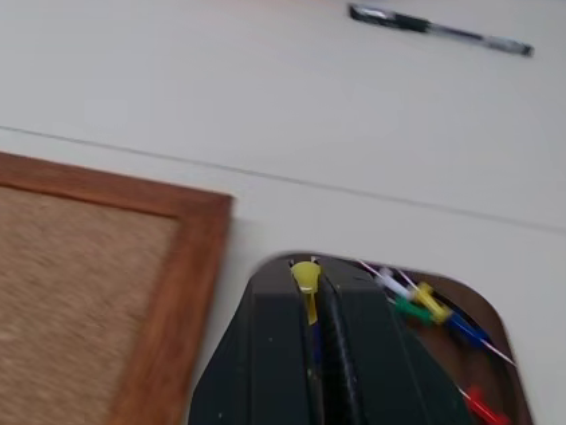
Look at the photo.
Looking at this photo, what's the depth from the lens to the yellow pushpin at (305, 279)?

Approximately 8.9 cm.

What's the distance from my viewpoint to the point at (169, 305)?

Close to 16.9 cm.

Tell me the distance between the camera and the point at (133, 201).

Approximately 20.3 cm.

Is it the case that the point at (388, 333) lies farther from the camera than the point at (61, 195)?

No

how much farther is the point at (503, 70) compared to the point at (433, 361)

The point at (503, 70) sits 35.5 cm further back.

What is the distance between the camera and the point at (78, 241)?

18.4 cm from the camera.

